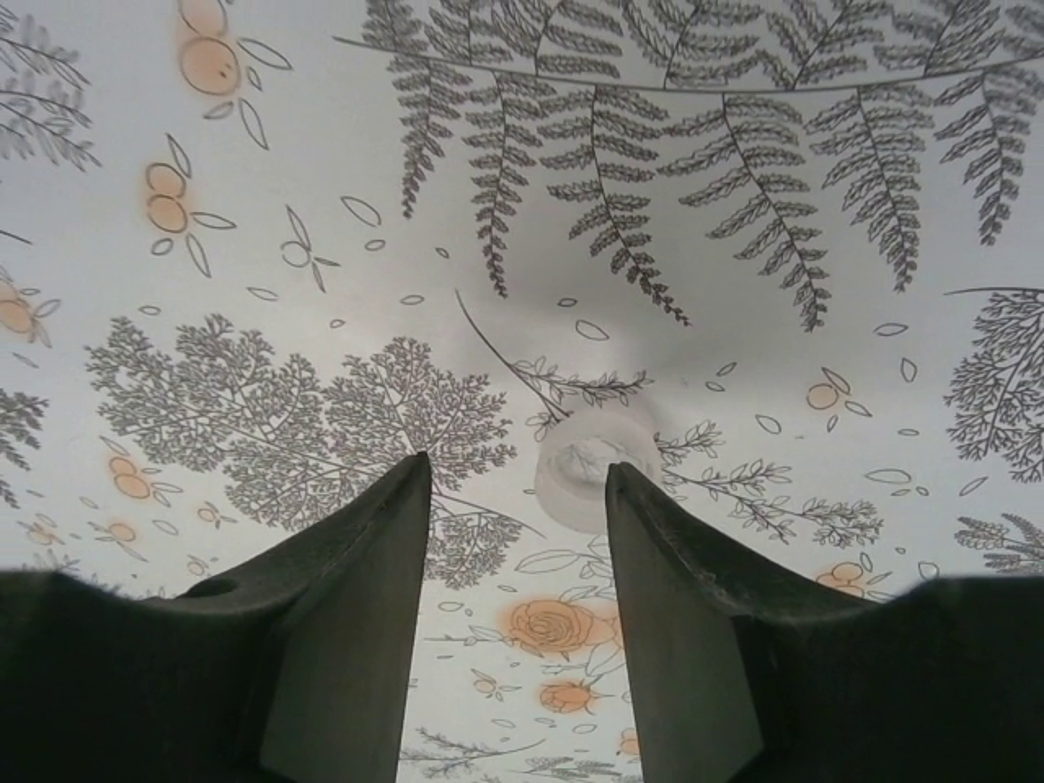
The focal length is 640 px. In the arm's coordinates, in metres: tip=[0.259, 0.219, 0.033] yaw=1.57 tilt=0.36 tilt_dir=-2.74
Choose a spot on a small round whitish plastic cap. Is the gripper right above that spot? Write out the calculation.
Small round whitish plastic cap: at (610, 433)
Going straight down, the gripper lands at: (531, 416)
Gap right in the picture ≈ 0.021 m
Gap up in the picture ≈ -0.004 m
Picture right, in the arm's axes = (cos(yaw), sin(yaw)) = (cos(1.57), sin(1.57)) = (0.001, 1.000)
Picture up, in the arm's axes = (-sin(yaw), cos(yaw)) = (-1.000, 0.001)
Move = gap right × picture right + gap up × picture up = 0.021 × (0.001, 1.000) + (-0.004) × (-1.000, 0.001) = (0.004, 0.021) m
New position = tip + move = (0.259, 0.219) + (0.004, 0.021) = (0.263, 0.240) m
Length of the move = √(0.004² + 0.021²) = 0.021 m
Lined up (within 0.02 m)? 0.021 ≥ 0.02, so no
